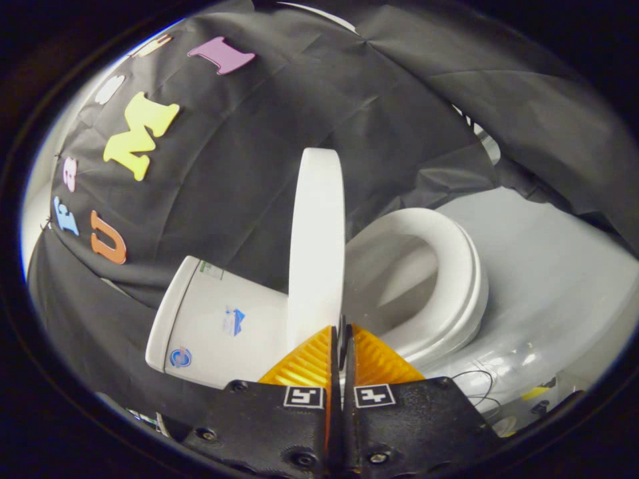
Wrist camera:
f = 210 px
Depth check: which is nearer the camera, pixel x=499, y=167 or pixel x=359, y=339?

pixel x=359, y=339

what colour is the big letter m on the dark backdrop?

the m is yellow.

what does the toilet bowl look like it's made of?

it looks like glazed ceramic or porcelain.

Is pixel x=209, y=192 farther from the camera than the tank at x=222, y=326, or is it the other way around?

pixel x=209, y=192

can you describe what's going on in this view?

a gripper is pointed at a white toilet with its lid raised, seen sideways through a wide round lens. dark sheeting hangs behind it with some colourful letters stuck on, and the floor to the right is pale and shiny.

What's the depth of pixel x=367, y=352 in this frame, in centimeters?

9.9

